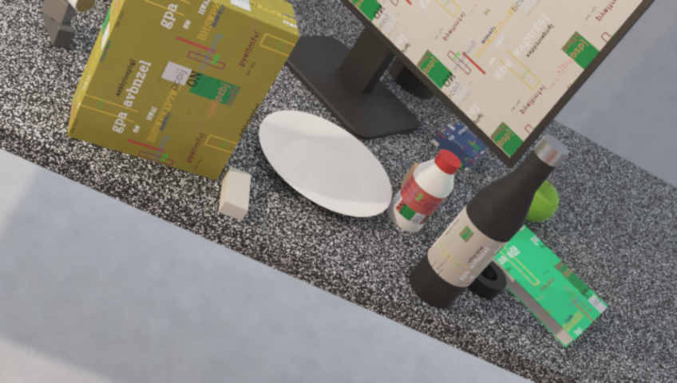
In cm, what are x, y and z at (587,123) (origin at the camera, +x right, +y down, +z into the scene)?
(115.9, -31.7, 365.1)

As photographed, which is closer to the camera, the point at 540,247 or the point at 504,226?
the point at 504,226

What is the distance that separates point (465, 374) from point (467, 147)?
103.4 cm

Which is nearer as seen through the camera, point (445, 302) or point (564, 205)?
point (445, 302)

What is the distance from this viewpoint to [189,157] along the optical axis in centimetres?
82.9

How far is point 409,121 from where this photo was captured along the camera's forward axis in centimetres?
118.6

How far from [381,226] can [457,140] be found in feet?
0.944

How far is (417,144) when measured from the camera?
1.168 meters

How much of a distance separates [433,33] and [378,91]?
0.542ft

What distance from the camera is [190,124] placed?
0.801m

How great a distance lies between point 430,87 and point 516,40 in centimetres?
14.0

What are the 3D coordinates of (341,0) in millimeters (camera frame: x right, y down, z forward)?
(4, -280, 1153)

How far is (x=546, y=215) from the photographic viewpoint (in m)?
1.139

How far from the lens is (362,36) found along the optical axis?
3.781ft

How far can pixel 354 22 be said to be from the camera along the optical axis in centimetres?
138.5

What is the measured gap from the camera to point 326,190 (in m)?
0.947
